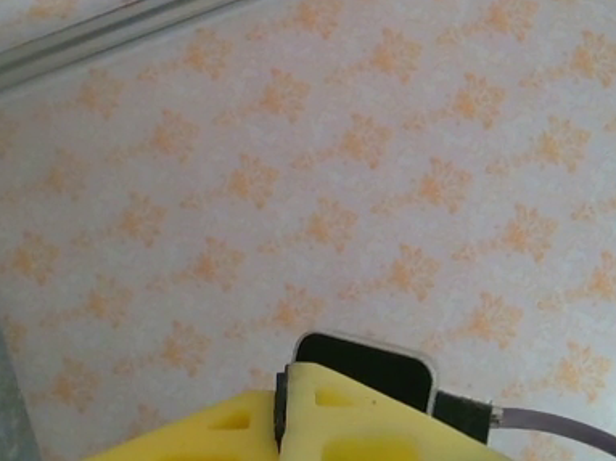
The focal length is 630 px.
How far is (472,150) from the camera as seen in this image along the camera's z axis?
64.4 cm

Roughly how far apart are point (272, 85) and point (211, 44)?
79 mm

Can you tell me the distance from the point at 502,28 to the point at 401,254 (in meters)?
0.253

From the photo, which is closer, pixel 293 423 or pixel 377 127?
pixel 293 423

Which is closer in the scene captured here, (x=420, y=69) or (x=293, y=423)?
(x=293, y=423)

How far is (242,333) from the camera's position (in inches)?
26.01

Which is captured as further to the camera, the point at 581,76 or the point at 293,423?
the point at 581,76

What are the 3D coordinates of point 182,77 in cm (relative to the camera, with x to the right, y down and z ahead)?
(-13.3, -16.1, 65.2)

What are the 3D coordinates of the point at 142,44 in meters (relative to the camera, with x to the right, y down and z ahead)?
(-0.175, -0.197, 0.645)

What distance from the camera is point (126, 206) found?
660 millimetres

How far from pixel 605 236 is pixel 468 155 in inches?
6.08

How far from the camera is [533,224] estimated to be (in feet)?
2.114

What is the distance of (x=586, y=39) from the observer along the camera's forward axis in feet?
2.080

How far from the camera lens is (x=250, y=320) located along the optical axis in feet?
2.165

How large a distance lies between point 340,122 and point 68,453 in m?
0.447

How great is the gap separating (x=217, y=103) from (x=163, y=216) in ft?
0.431

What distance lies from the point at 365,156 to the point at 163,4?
0.260 m

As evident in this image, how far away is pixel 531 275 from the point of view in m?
0.646

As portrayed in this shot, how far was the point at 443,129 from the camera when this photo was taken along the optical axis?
0.644 meters

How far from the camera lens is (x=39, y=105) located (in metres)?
0.658

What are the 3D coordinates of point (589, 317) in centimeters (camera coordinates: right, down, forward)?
(27.5, 8.4, 64.5)
